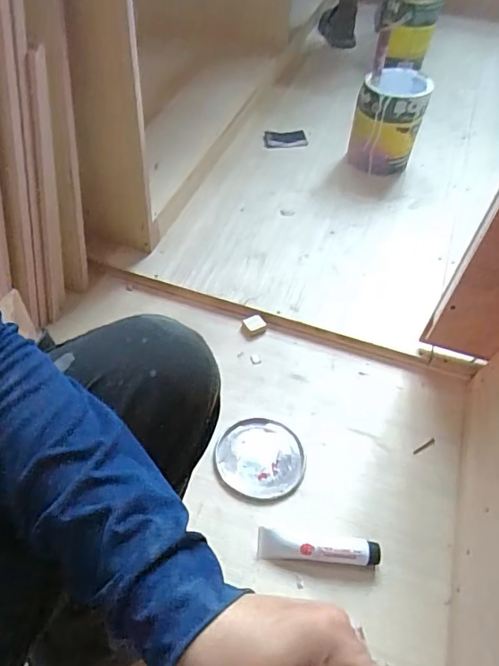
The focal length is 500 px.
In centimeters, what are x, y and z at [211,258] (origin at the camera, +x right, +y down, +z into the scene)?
(-8.1, -15.2, 104.6)

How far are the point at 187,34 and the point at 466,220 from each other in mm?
728

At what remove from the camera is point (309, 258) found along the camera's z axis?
3.511 ft

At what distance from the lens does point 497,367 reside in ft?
2.815

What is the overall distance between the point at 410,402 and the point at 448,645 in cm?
37.6

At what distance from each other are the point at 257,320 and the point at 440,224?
509mm

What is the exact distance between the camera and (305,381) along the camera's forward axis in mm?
912

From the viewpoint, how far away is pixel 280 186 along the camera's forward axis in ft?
3.842

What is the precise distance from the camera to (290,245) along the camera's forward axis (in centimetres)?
107.5

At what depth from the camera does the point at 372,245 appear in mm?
1120

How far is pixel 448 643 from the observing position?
2.168ft

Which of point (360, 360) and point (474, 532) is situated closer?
point (474, 532)

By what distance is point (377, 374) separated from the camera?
930mm

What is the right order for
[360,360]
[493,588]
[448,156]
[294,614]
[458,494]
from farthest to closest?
[448,156], [360,360], [458,494], [493,588], [294,614]

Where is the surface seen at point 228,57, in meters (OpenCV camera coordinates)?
(-0.046, -0.576, 1.094)

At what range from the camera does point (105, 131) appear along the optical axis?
81.5 centimetres

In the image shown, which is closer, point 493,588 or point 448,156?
point 493,588

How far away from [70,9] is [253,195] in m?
0.591

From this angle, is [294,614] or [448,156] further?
[448,156]

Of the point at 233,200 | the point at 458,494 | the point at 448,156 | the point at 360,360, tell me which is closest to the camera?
the point at 458,494

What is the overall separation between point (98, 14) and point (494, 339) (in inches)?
28.88

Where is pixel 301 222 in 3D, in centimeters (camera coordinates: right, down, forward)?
(11.2, -23.9, 113.0)

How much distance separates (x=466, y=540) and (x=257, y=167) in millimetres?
907
